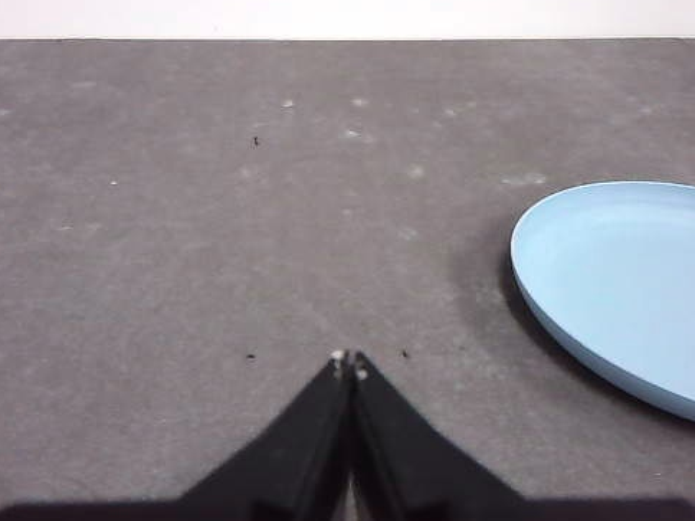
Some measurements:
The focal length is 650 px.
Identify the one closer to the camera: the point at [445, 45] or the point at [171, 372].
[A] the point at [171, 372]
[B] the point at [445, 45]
[A] the point at [171, 372]
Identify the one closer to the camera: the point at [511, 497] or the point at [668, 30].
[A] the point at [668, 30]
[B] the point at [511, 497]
[B] the point at [511, 497]
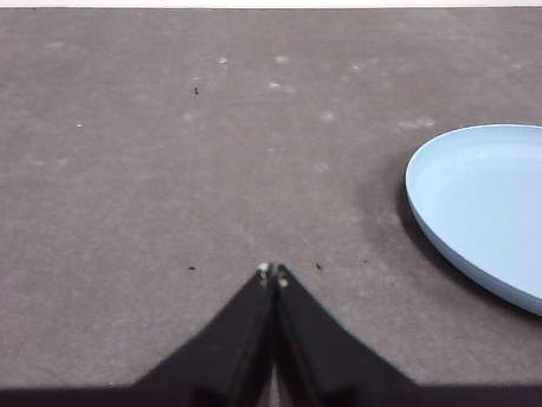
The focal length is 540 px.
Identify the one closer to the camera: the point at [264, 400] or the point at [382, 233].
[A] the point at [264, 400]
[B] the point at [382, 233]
[A] the point at [264, 400]
